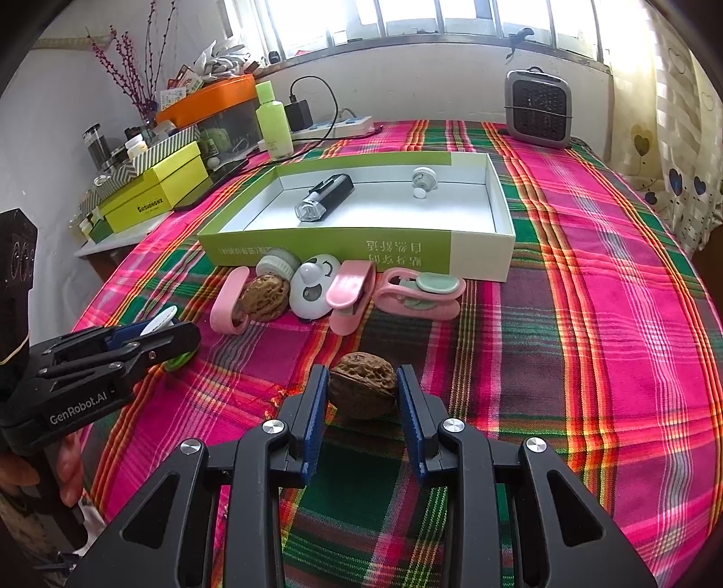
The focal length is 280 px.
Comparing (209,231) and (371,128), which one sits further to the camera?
(371,128)

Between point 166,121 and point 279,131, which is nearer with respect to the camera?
point 279,131

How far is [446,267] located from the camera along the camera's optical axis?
16.3 cm

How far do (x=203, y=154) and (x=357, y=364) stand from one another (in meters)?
0.749

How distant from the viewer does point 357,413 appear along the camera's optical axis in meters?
0.114

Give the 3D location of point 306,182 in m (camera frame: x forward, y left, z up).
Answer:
(0.304, 0.063, 0.143)

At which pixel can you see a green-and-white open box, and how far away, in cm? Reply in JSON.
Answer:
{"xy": [362, 253], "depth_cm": 17.4}

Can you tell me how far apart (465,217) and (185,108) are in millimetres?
707

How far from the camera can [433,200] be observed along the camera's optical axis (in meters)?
0.238

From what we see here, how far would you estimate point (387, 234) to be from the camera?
0.157 meters

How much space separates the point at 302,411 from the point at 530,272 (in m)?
0.163

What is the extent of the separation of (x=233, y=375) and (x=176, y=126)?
73.6 centimetres

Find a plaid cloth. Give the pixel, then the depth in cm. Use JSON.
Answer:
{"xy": [587, 316], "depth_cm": 12.8}

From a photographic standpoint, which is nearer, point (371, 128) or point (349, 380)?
point (349, 380)

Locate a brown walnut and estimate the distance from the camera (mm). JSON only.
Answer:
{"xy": [362, 384], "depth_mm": 109}

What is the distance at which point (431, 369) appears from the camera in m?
0.132

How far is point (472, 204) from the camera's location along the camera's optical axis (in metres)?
0.224

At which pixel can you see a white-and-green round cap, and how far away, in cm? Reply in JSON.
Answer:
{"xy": [276, 261], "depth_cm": 17.7}

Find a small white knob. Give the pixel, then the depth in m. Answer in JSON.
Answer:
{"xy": [423, 180], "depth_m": 0.237}

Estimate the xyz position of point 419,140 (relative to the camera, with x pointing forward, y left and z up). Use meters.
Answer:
(0.389, -0.097, 0.265)

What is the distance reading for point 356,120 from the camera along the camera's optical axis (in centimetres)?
47.0

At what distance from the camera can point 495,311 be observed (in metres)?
0.147

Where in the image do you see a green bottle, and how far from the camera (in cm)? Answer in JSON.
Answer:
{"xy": [272, 120], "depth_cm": 39.2}
